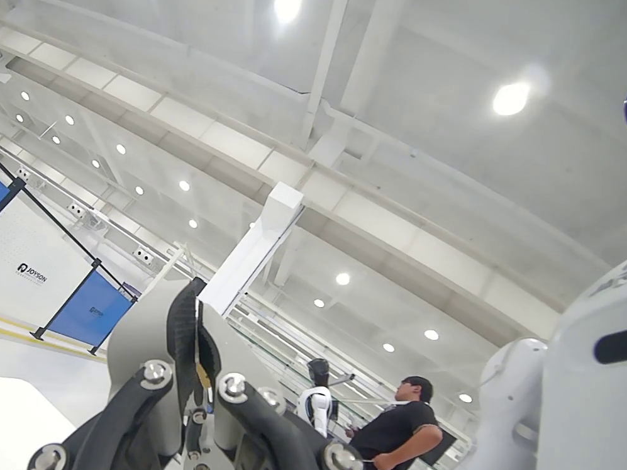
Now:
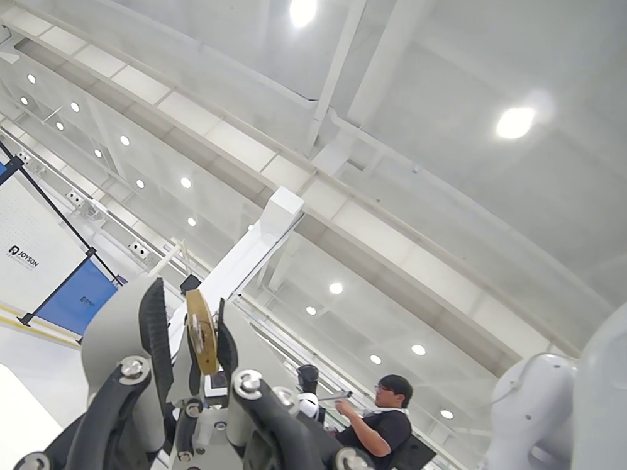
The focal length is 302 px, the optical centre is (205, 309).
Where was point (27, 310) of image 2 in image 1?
[39, 324]
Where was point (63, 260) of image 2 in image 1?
[70, 273]
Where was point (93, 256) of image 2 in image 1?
[99, 267]
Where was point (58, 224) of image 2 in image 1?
[61, 237]
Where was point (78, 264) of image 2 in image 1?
[85, 276]
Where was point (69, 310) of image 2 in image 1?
[79, 321]
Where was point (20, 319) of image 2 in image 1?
[33, 334]
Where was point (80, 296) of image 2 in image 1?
[89, 306]
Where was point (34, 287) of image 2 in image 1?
[45, 302]
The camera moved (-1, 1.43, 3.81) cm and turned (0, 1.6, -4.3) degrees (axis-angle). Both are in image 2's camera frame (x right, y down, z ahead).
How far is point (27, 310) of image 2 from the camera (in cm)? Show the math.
Same point in image 1: (39, 324)
Lens distortion: small
Corrected for the turn = (39, 324) rotated by (0, -1.6, 4.3) degrees = (27, 311)
Disparity in y = 311 - 310 = 1 px, too small to triangulate
Depth ≈ 335.0 cm
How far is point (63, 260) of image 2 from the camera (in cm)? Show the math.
Same point in image 1: (70, 273)
Lens distortion: small
Corrected for the turn = (70, 273) rotated by (0, -1.6, 4.3) degrees = (63, 262)
Disparity in y = 262 - 260 = 2 px, too small to triangulate
Depth ≈ 326.0 cm
